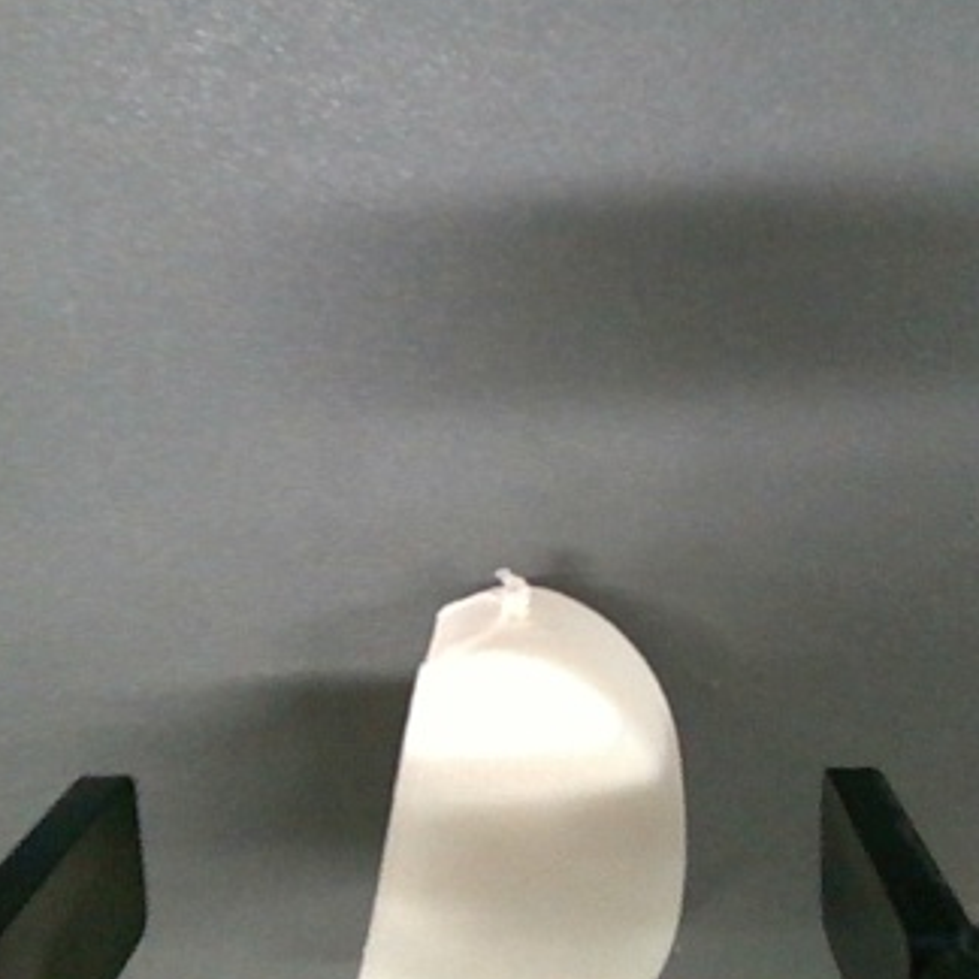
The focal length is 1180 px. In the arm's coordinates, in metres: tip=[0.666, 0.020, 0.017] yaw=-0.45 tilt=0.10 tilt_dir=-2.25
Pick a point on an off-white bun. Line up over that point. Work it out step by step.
Off-white bun: pixel (524, 829)
Where the gripper would land: (485, 848)
Gap right in the image ≈ 0.006 m
Gap up in the image ≈ 0.006 m
Image right, in the arm's axes = (cos(yaw), sin(yaw)) = (cos(-0.45), sin(-0.45)) = (0.900, -0.435)
Image up, in the arm's axes = (-sin(yaw), cos(yaw)) = (0.435, 0.900)
Move = gap right · image right + gap up · image up = 0.006 · (0.900, -0.435) + 0.006 · (0.435, 0.900) = (0.008, 0.003) m
New position = tip + move = (0.666, 0.020) + (0.008, 0.003) = (0.674, 0.023) m
Length of the move = √(0.008² + 0.003²) = 0.009 m
Lined up to begin with (within 0.02 m)? 0.009 < 0.02, so yes
